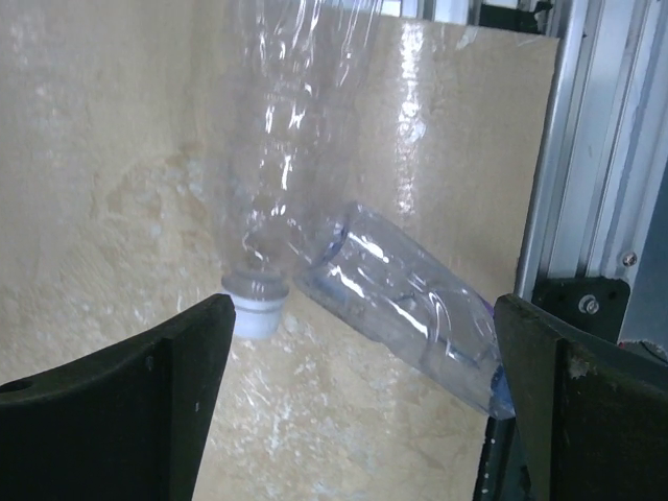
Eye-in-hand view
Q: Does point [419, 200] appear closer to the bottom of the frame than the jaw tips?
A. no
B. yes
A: A
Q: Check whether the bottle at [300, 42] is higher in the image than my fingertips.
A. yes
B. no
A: A
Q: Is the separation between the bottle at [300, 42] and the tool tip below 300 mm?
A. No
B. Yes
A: B
